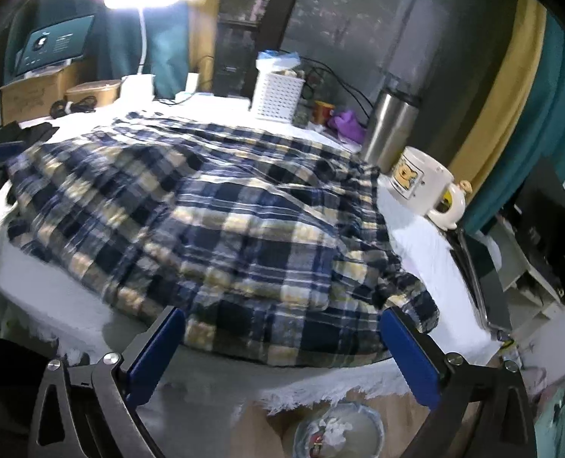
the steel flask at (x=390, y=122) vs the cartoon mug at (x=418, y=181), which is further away steel flask
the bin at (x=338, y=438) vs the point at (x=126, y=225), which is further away bin at (x=338, y=438)
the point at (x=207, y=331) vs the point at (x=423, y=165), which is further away point at (x=423, y=165)
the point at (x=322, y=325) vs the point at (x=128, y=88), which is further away point at (x=128, y=88)
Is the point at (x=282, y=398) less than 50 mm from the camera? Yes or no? No
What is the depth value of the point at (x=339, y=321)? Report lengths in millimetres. 121
